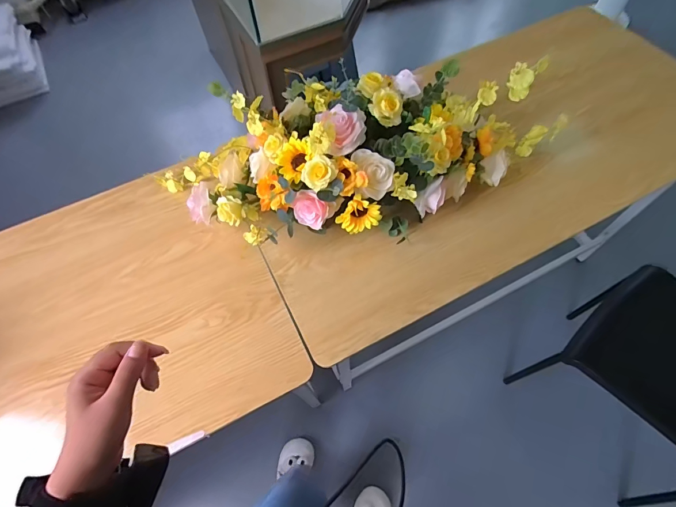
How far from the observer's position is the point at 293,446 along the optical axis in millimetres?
1162

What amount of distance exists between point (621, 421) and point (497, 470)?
466mm

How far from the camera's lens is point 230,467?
1.156 m

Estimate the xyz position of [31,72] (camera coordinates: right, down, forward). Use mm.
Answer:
(-1767, -1042, 2101)

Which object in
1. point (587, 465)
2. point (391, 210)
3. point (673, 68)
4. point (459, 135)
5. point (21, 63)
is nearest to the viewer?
point (459, 135)

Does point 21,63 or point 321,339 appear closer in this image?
point 321,339

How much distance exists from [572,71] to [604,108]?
151 mm

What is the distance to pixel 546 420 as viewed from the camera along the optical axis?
1.244m

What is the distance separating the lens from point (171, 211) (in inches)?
31.25

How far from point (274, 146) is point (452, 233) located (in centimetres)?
39.2

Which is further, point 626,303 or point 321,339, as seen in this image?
point 626,303

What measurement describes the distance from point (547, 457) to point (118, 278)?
4.635 feet

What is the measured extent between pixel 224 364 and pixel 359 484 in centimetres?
76.1

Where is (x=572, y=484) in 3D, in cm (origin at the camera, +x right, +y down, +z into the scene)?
(75.9, 74.8, 118.0)

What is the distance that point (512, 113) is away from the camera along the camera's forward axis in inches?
34.62

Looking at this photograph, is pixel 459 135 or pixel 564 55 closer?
pixel 459 135

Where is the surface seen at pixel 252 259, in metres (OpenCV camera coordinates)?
(-0.170, 0.012, 0.724)

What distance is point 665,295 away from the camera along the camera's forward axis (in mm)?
929

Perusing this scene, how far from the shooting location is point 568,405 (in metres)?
1.201

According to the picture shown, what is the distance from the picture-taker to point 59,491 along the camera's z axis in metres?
0.278

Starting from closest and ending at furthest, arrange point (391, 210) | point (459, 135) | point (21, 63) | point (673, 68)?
point (459, 135) → point (391, 210) → point (673, 68) → point (21, 63)

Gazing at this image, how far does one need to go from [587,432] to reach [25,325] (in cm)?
152.6

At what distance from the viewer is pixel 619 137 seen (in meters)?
0.850
